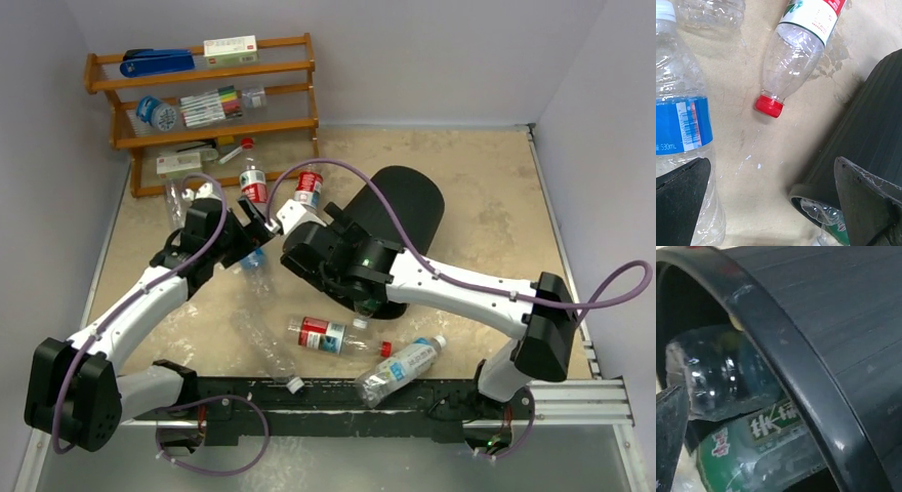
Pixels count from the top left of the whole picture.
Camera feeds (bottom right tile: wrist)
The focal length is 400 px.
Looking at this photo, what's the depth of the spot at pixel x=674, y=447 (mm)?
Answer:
~140 mm
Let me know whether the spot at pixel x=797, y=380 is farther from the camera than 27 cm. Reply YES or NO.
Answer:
NO
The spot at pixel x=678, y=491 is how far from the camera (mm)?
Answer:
~332 mm
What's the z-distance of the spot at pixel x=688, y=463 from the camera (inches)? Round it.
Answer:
~13 in
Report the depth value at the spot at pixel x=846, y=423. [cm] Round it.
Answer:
~13 cm
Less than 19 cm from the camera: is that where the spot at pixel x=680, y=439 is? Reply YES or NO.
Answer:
YES
